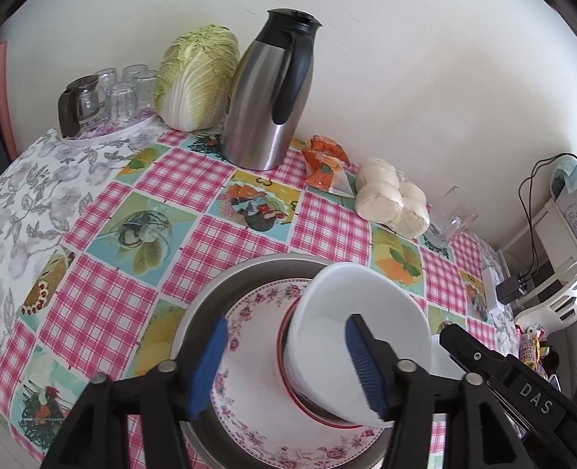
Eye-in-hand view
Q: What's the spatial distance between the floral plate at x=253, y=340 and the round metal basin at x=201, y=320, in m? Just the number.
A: 0.053
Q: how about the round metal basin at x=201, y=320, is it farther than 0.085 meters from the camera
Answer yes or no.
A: Yes
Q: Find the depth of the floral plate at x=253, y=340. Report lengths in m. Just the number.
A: 0.206
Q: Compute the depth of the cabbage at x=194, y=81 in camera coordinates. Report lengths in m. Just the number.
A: 0.321
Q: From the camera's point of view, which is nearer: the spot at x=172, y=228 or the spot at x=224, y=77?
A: spot at x=172, y=228
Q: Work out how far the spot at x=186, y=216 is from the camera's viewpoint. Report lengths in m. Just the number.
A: 0.307
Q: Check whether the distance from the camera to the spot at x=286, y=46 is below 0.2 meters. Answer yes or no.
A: No
